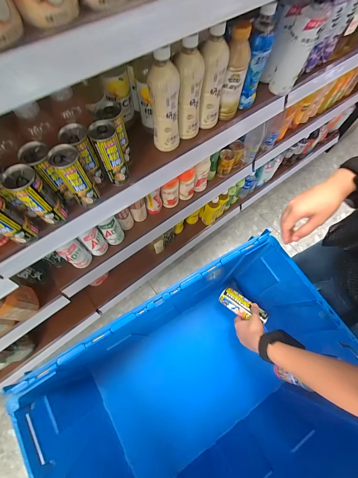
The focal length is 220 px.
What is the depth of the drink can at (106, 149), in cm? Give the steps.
Edges: (98, 120), (120, 185)
Physical size: about 14.6 cm
Size in pixels = sqrt((120 - 98)^2 + (185 - 120)^2) = 69 px
Depth = focal length * physical size / size in pixels = 220 * 14.6 / 69 = 46.6 cm
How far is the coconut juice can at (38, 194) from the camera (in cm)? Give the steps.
Edges: (7, 168), (65, 220)
Physical size: about 15.0 cm
Size in pixels = sqrt((65 - 7)^2 + (220 - 168)^2) = 78 px
Depth = focal length * physical size / size in pixels = 220 * 15.0 / 78 = 42.3 cm
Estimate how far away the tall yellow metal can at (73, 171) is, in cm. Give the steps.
Edges: (55, 146), (94, 203)
Physical size: about 14.1 cm
Size in pixels = sqrt((94 - 55)^2 + (203 - 146)^2) = 69 px
Depth = focal length * physical size / size in pixels = 220 * 14.1 / 69 = 45.0 cm
